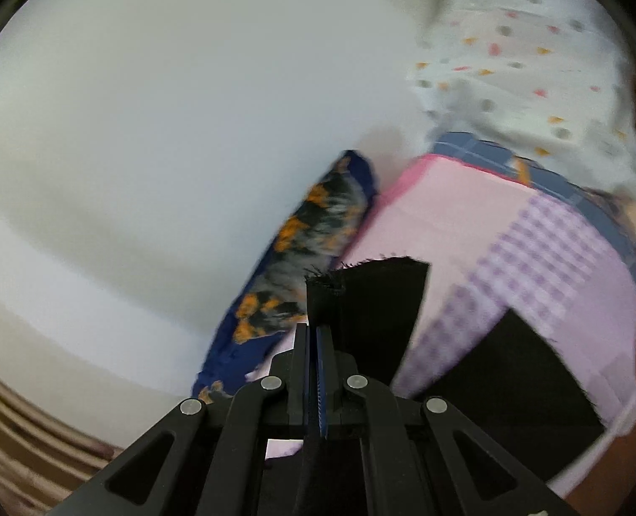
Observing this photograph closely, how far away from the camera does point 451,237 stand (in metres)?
0.346

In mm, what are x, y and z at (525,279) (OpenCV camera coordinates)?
(232, 22, 220)

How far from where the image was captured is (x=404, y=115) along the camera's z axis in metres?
0.557

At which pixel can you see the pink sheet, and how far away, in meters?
(451, 215), 0.368 meters

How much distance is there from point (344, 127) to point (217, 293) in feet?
1.653

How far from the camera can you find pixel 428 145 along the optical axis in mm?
557

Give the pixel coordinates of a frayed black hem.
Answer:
(325, 290)

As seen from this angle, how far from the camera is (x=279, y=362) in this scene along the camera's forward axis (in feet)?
0.303

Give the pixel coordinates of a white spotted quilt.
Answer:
(531, 68)

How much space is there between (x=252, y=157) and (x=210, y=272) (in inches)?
11.35

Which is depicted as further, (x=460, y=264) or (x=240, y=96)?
(x=240, y=96)

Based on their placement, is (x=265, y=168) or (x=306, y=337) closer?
(x=306, y=337)

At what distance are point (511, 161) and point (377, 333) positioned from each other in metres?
0.415

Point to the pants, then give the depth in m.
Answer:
[510,378], 0.179 m

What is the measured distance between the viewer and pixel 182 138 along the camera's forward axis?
452 millimetres

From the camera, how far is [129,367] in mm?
621

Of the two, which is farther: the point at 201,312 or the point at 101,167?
the point at 201,312

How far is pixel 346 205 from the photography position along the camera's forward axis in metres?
0.477

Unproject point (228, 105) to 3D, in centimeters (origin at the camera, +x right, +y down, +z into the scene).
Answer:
(-18.5, -32.2, 45.2)

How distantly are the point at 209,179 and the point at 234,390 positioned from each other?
0.510 meters

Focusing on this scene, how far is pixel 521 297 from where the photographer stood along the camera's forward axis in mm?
216
